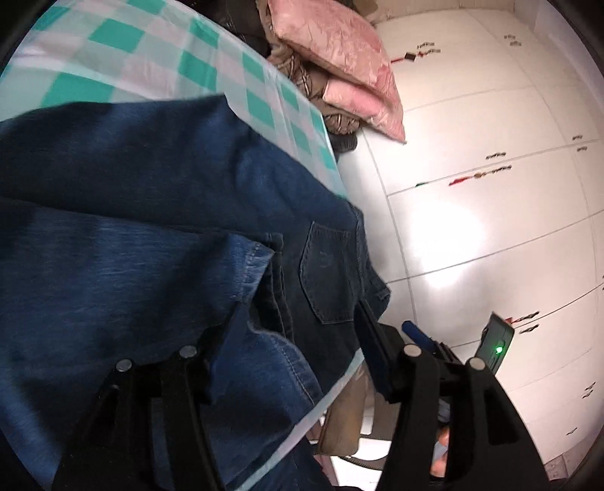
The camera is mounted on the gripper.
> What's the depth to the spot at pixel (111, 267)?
Approximately 3.2 inches
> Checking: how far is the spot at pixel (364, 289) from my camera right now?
Approximately 13.6 inches
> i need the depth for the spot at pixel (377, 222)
Approximately 41.4 inches
